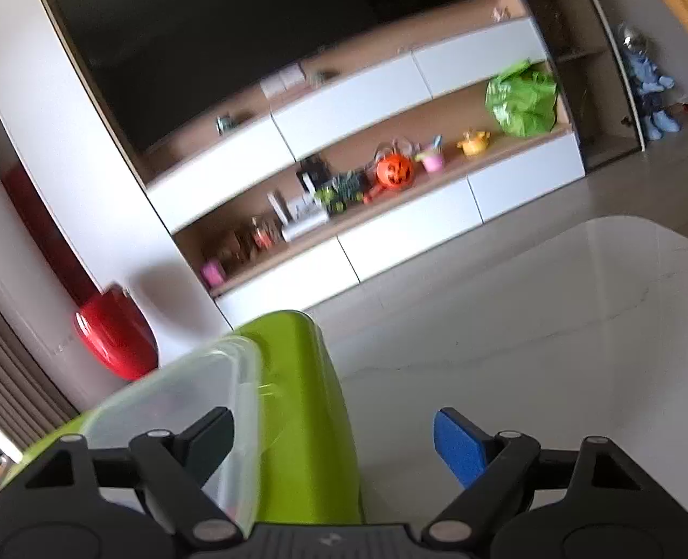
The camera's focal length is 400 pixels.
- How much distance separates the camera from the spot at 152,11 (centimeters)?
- Its depth is about 131.9 centimeters.
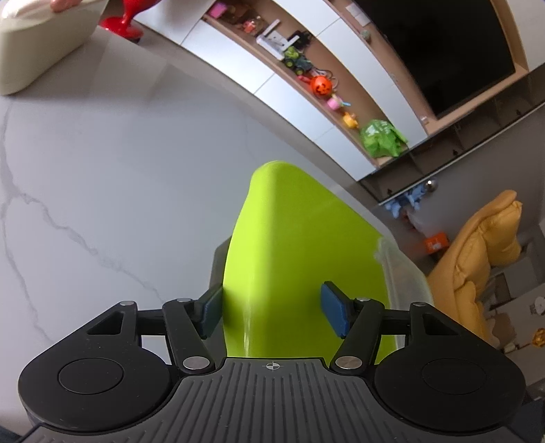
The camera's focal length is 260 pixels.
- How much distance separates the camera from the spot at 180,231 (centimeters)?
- Its depth is about 29.0 centimeters.
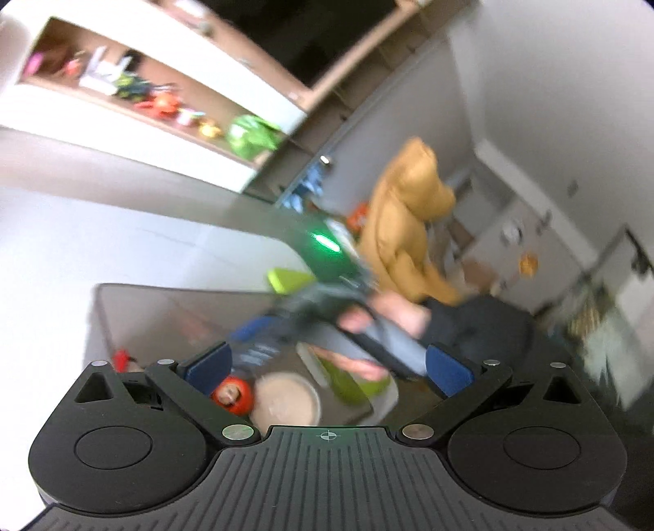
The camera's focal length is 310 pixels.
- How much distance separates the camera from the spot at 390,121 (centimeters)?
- Its depth is about 275.6 centimeters.
